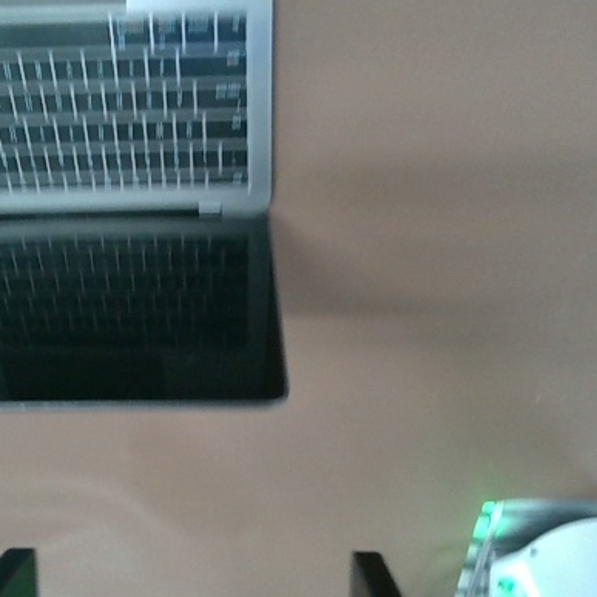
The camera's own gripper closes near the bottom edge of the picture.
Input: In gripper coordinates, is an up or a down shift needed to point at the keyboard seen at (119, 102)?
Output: up
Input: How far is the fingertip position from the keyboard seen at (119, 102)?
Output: 30.4 centimetres
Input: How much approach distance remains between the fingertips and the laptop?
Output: 24.4 centimetres
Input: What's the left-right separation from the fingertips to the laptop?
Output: left: 11.5 centimetres
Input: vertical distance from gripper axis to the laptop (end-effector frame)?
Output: up: 16.2 centimetres
